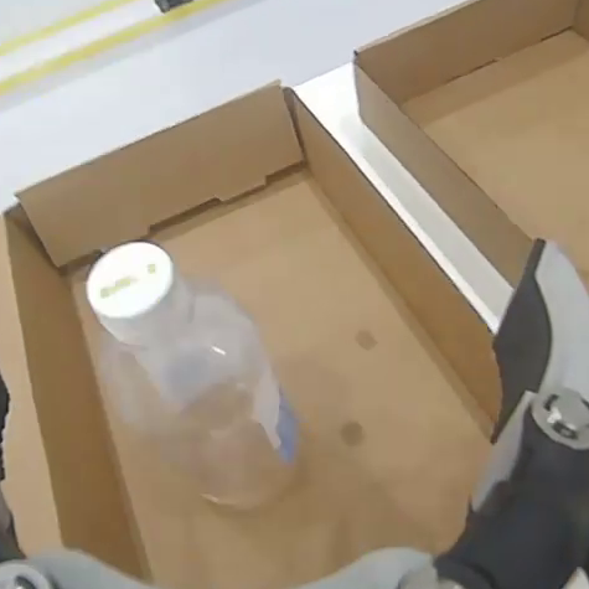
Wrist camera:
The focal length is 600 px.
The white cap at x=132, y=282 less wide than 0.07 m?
yes
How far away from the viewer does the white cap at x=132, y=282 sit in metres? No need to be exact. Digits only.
0.19
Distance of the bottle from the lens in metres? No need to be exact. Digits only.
0.21
